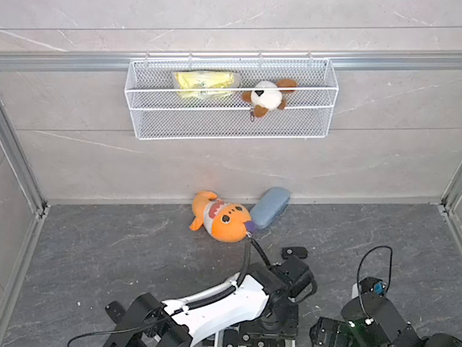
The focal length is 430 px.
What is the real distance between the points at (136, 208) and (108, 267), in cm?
21.0
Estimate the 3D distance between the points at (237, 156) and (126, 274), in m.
0.423
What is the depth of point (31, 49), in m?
0.934
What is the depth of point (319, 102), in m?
0.904
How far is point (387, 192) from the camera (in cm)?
124.6
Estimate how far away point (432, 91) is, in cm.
101.4
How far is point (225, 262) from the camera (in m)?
1.109
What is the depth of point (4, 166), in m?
1.106
